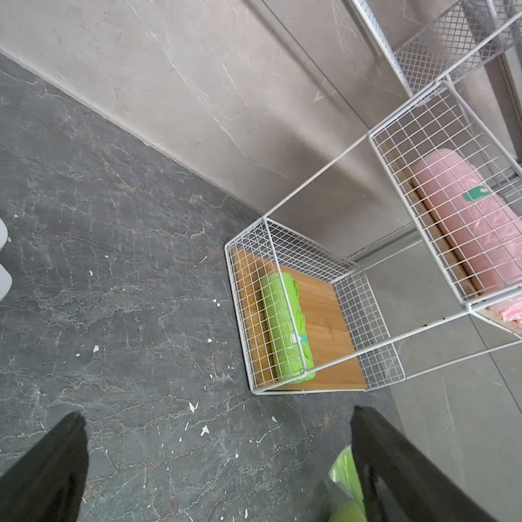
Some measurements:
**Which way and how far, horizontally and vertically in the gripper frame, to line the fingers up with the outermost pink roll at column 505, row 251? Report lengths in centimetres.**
To line the gripper up with the outermost pink roll at column 505, row 251 in its own frame, it should move 22.1 cm right and 2.6 cm down.

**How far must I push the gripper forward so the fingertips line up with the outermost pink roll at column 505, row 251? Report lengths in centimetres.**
The forward distance from the fingertips along the gripper's pointing direction to the outermost pink roll at column 505, row 251 is 16.0 cm.

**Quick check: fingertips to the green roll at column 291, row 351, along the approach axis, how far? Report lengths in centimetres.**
Depth-wise, along the approach, the green roll at column 291, row 351 lies in front of the fingers by 21.7 cm.

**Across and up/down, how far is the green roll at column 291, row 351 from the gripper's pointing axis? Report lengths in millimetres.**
To center the green roll at column 291, row 351 on the tool axis, the gripper moves 80 mm right and 175 mm down.

